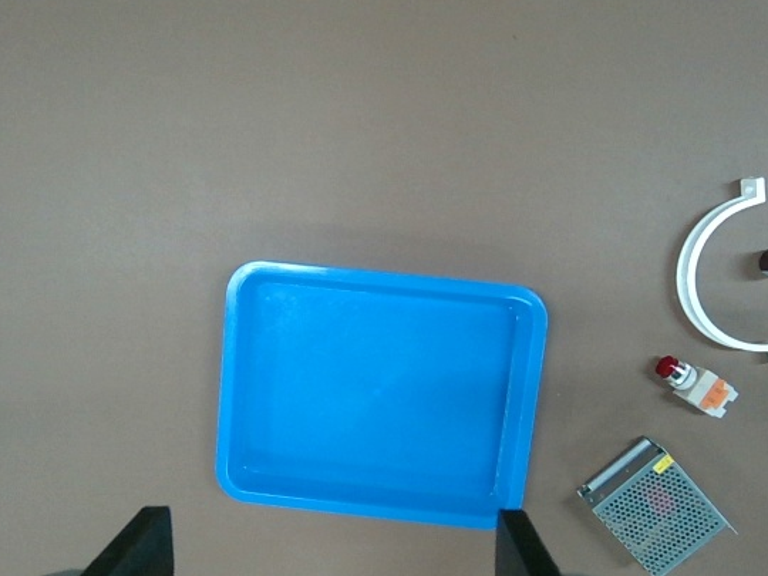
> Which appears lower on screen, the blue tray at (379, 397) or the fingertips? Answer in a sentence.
In the image, the fingertips appear lower than the blue tray at (379, 397).
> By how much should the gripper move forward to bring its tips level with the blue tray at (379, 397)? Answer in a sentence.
The forward distance from the fingertips along the approach axis to the blue tray at (379, 397) is 17.5 inches.
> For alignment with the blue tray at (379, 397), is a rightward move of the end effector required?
yes
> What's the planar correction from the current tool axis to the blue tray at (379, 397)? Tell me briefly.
It's 0.8 inches to the right and 1.9 inches down.
